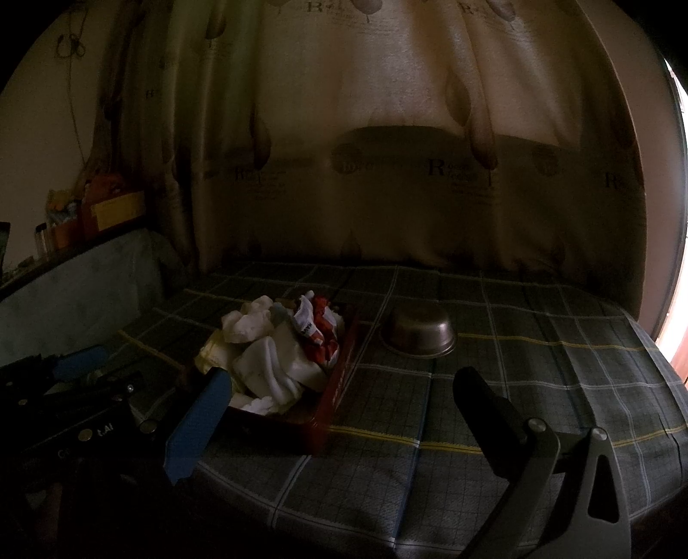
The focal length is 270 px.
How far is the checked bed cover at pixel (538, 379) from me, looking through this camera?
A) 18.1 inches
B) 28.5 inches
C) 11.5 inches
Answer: C)
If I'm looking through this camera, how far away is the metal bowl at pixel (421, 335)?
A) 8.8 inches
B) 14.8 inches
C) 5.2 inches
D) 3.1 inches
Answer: B)
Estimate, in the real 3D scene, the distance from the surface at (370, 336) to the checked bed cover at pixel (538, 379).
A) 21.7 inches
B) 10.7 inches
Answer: B)
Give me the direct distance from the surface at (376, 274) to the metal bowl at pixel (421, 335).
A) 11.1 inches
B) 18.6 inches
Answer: A)
